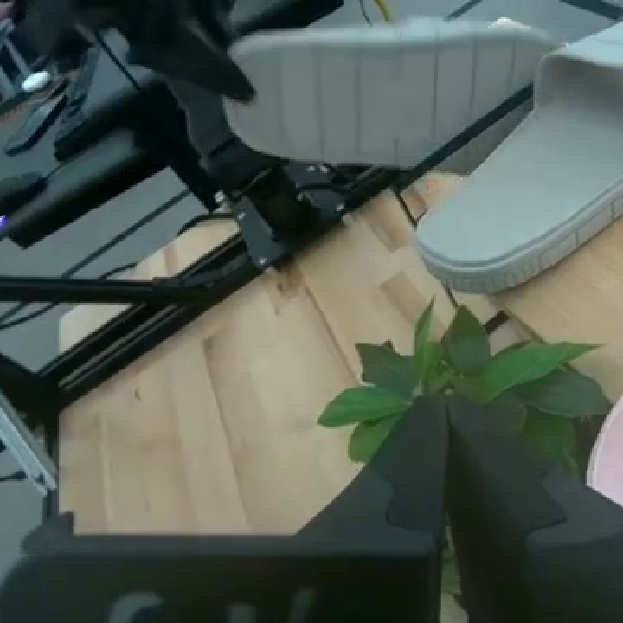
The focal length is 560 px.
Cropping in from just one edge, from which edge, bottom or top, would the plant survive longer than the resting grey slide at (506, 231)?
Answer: top
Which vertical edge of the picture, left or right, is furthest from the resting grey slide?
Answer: left
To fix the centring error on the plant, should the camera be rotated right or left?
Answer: right
